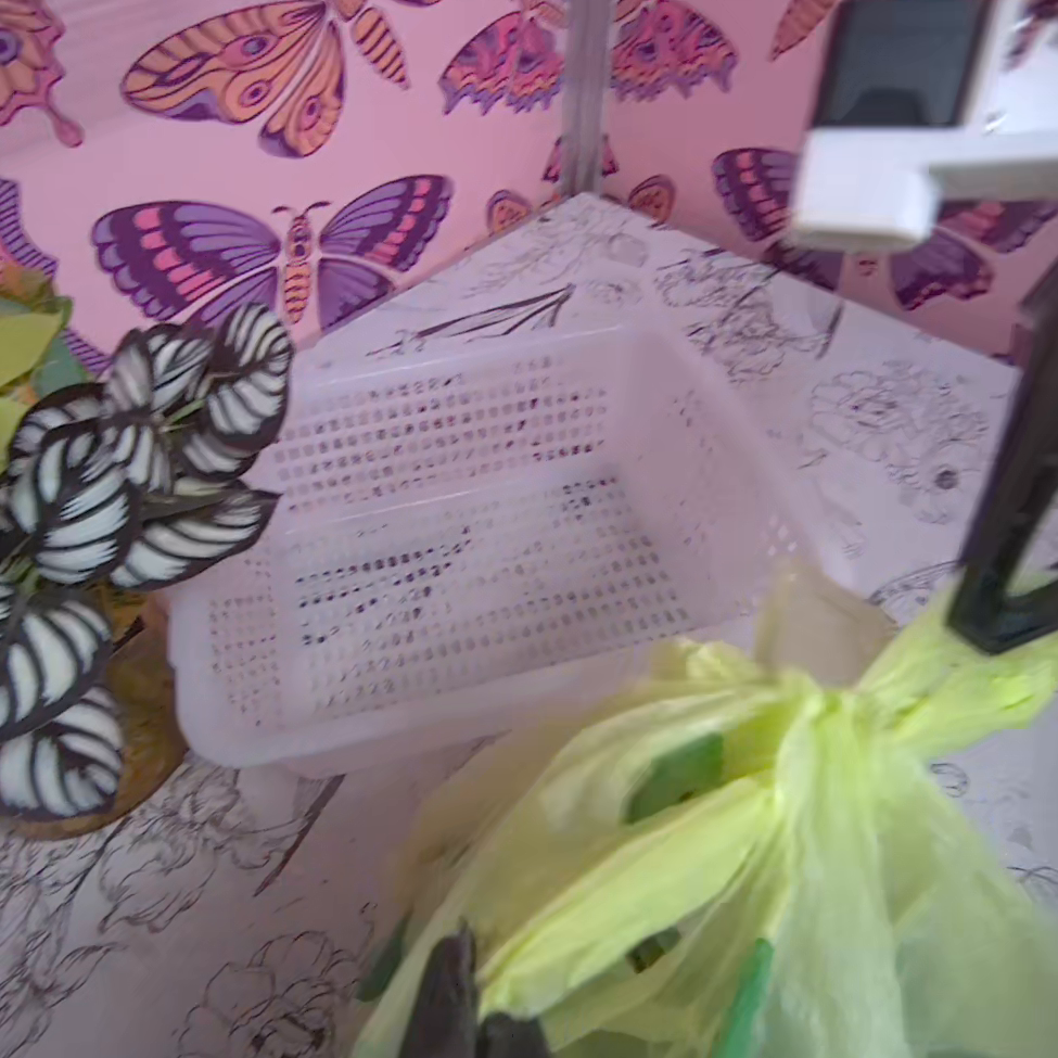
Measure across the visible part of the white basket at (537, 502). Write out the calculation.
Physical size ~ 35.5 cm
Edge pixels: (170, 608), (772, 458)
Apparent size = sqrt((772 - 170)**2 + (608 - 458)**2) = 620 px
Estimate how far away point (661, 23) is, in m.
0.754
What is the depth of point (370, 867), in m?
0.403
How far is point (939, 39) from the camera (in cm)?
16.1
